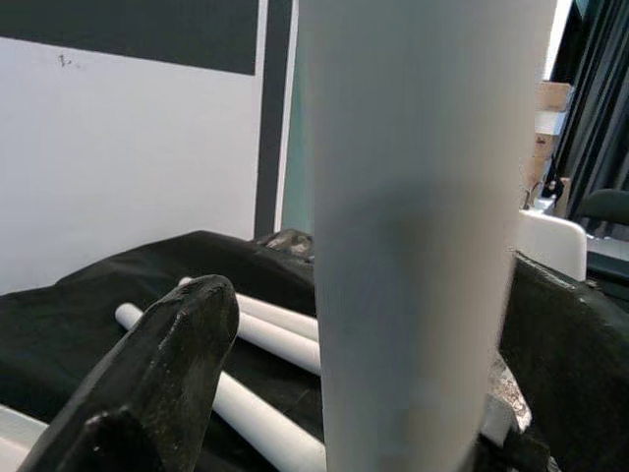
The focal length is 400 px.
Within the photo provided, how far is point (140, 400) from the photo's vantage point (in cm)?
5.8

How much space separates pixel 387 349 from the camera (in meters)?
0.07

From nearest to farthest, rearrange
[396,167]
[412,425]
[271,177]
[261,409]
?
1. [396,167]
2. [412,425]
3. [261,409]
4. [271,177]

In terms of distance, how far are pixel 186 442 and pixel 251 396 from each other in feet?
1.07

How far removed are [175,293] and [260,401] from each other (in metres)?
0.32

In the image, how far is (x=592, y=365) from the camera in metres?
0.06

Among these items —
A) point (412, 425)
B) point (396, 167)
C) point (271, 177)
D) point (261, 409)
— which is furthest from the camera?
point (271, 177)

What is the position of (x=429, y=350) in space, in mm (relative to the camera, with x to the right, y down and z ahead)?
(19, 20, 69)

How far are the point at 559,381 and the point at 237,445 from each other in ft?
1.09

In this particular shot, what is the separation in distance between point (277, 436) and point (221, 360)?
277 millimetres

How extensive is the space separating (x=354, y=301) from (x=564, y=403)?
0.04 meters

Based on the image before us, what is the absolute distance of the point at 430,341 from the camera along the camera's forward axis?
0.07 metres

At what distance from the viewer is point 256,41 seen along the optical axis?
762 mm

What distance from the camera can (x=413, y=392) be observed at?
72mm

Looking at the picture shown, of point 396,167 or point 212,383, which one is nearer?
point 396,167

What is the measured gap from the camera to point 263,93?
0.79 meters

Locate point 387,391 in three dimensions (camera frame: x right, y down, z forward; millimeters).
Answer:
(12, 29, 72)

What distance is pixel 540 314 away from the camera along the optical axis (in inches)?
2.97

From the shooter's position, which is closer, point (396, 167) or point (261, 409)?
point (396, 167)

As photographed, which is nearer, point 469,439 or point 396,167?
point 396,167

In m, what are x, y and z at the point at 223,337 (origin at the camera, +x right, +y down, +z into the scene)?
(-0.022, 0.024, 0.091)

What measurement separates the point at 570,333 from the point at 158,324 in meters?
0.07

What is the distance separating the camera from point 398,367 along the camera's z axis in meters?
0.07
